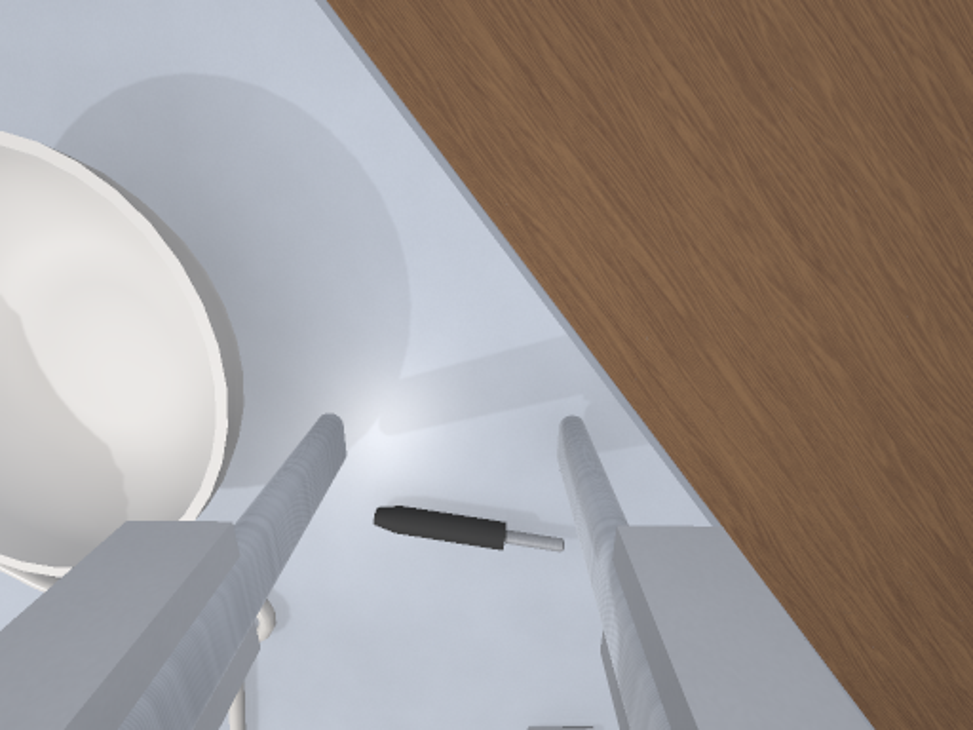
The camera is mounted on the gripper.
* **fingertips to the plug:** Right by 2 millimeters, down by 29 millimeters and back by 3 millimeters.
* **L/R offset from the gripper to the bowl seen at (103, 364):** Left by 108 millimeters.
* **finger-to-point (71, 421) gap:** 125 millimeters.
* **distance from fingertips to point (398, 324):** 37 millimeters.
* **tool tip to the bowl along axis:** 17 millimeters.
